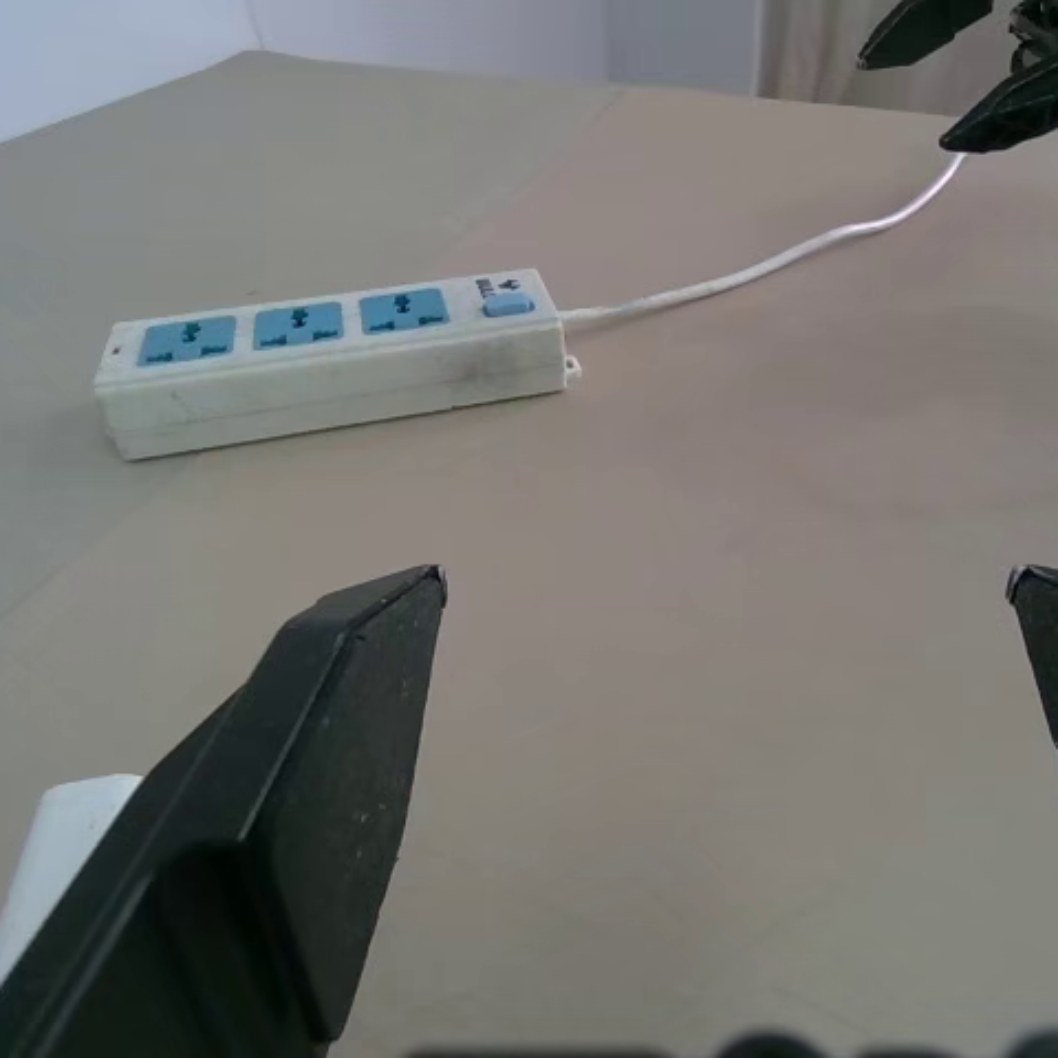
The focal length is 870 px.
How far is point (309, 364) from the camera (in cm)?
32.5
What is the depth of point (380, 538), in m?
0.300
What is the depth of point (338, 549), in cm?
29.6
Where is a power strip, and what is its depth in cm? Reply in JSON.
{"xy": [210, 380], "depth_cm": 31.6}
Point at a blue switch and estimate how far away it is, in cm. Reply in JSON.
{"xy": [519, 303], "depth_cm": 35.0}
